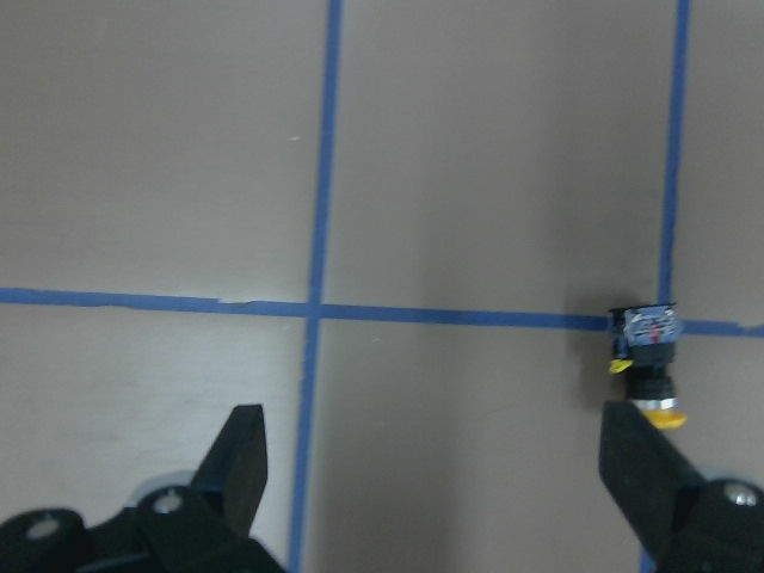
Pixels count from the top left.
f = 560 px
Measured sideways from the fingers, the position of the button is 5.8 in to the right.
Ignoring sideways offset, the button is ahead of the fingertips along the tool axis by 7.7 in.
